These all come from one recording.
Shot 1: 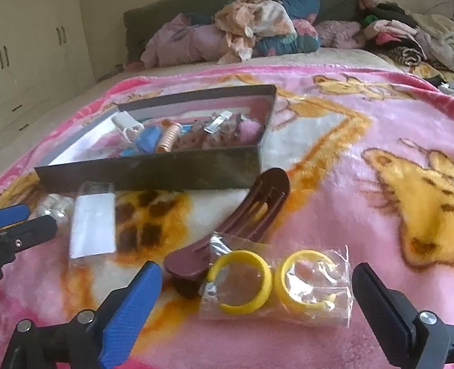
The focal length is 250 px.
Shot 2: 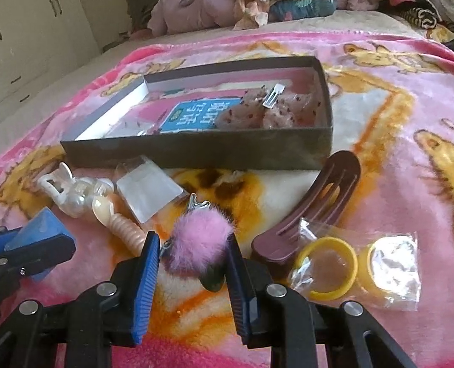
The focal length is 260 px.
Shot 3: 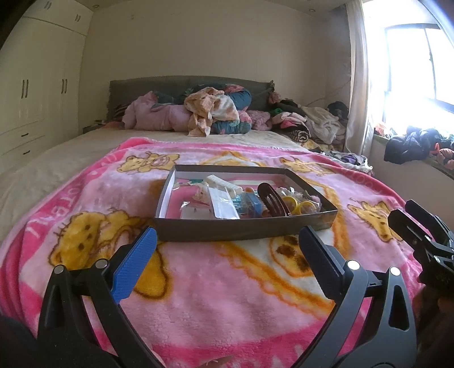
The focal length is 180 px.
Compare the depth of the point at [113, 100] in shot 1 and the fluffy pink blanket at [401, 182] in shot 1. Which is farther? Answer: The point at [113, 100] in shot 1
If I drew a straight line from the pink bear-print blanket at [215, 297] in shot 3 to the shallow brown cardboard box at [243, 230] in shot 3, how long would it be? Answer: 0.102 m
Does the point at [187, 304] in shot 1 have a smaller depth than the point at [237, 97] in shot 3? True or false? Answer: True
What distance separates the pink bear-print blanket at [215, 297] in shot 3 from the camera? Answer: 0.156 m
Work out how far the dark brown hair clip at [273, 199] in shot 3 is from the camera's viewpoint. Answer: 0.307 m
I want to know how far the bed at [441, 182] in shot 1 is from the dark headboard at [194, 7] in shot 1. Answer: 2.248 m
